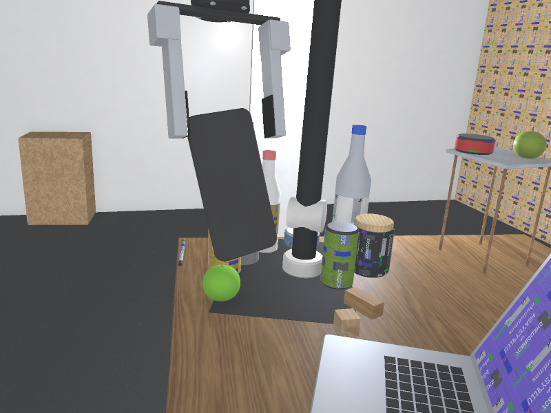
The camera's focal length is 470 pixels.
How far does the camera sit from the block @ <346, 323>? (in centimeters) 77.1 centimeters
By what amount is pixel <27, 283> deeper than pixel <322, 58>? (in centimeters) 141.1 centimeters
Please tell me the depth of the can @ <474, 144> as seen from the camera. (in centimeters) 104.5 centimeters
